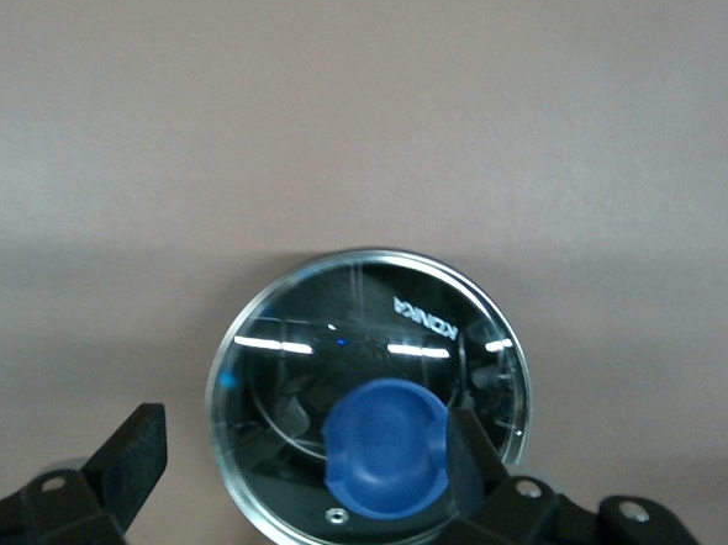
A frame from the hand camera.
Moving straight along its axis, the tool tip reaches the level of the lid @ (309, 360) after 10.9 centimetres.
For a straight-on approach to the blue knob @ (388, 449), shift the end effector 3.2 centimetres to the right and 2.6 centimetres down.
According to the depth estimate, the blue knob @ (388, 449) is 20.7 centimetres from the camera.
